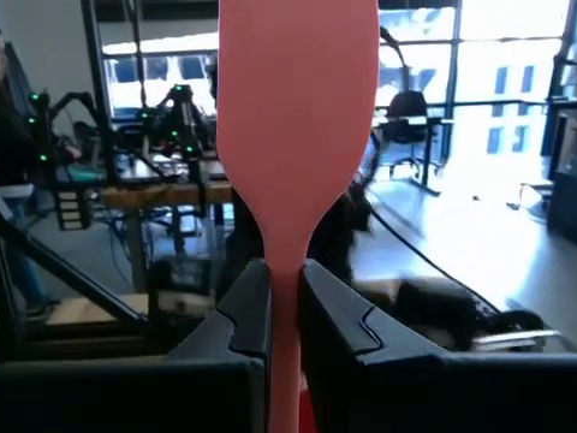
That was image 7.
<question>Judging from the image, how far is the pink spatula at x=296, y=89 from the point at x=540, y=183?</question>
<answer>~4.27 m</answer>
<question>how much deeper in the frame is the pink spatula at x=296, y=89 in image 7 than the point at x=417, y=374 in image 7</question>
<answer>~0.06 m</answer>
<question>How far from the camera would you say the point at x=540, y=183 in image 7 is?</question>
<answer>~3.72 m</answer>
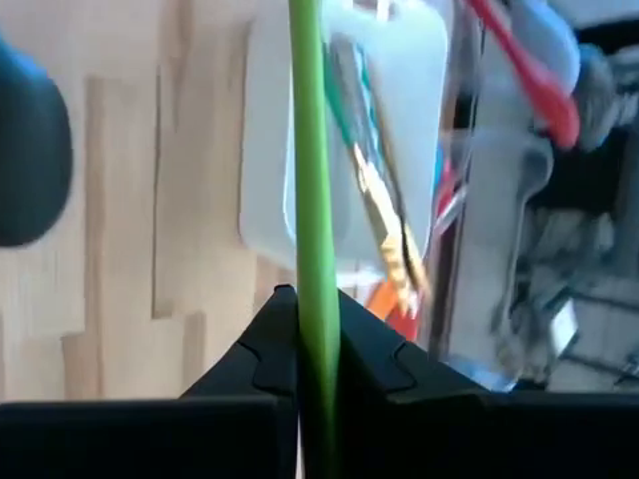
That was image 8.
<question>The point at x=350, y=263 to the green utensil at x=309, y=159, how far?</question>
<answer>~0.26 m</answer>
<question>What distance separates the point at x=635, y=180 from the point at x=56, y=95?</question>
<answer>~2.91 m</answer>
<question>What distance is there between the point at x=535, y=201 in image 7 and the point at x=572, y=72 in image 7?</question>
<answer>~1.19 m</answer>
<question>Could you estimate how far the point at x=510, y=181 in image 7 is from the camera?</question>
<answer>~3.92 m</answer>
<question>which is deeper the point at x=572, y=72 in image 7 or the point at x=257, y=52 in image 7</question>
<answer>the point at x=572, y=72 in image 7</answer>
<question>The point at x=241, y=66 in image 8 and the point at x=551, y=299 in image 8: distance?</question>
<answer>~3.36 m</answer>
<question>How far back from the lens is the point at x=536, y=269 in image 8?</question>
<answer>~3.10 m</answer>
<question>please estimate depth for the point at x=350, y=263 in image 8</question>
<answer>~0.35 m</answer>
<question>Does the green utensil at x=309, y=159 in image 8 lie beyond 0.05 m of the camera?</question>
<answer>yep</answer>
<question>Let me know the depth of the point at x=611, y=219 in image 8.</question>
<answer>~2.54 m</answer>
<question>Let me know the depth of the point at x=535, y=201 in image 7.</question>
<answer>~3.74 m</answer>
